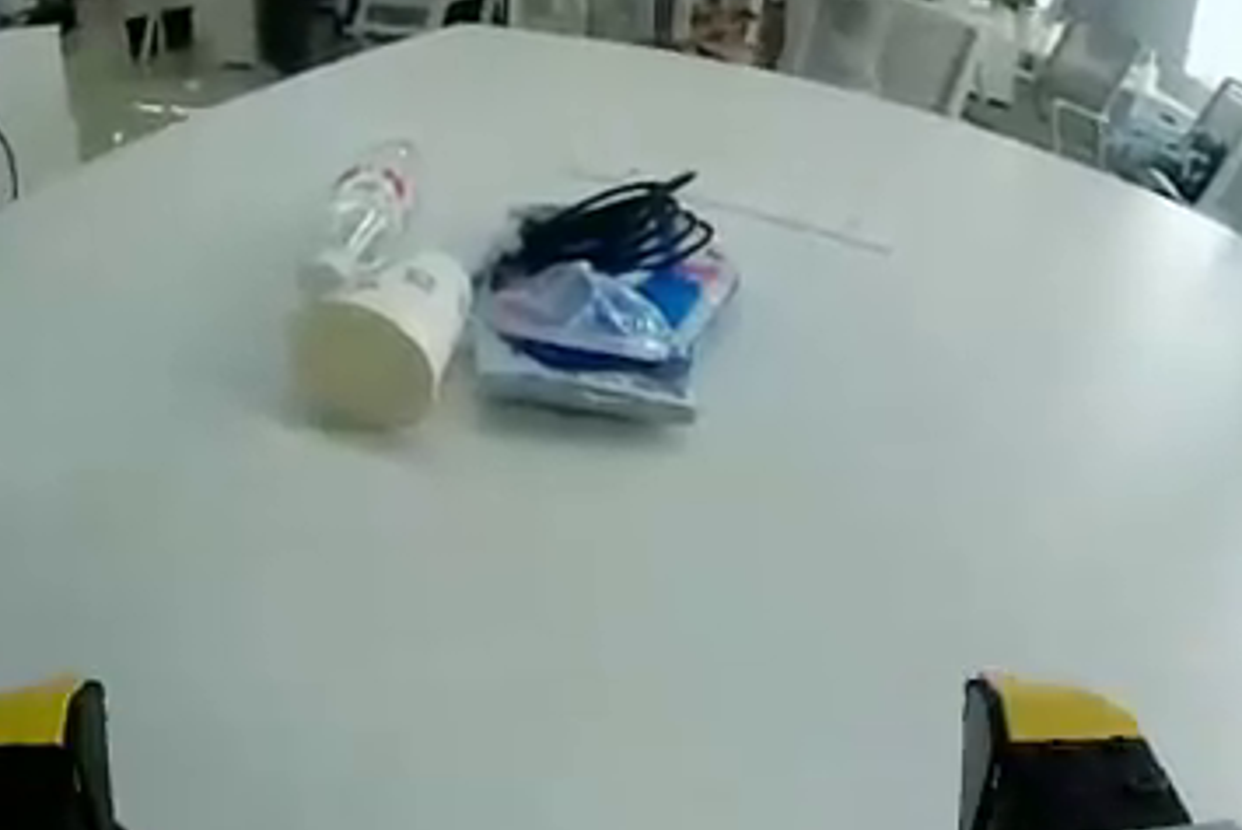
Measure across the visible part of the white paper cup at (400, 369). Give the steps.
Actual size ≈ 6.6 cm
Edge pixels: (360, 284), (423, 417)
Size in the image = √((423 - 360)² + (417 - 284)²) = 147 px
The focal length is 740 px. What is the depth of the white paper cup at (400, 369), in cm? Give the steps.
Distance = focal length × actual size / size in the image = 740 × 6.6 / 147 = 33.2 cm
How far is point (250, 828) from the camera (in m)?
0.181
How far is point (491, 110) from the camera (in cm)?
76.6
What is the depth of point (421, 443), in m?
0.332
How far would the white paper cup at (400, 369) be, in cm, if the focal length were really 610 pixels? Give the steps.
Distance = focal length × actual size / size in the image = 610 × 6.6 / 147 = 27.4 cm
